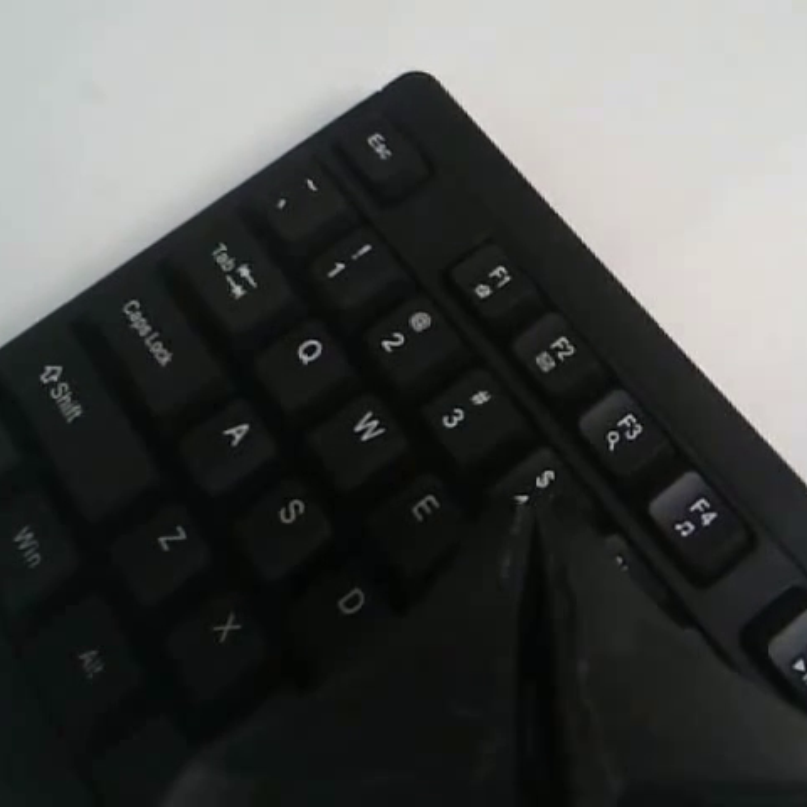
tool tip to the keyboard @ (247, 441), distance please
64 millimetres
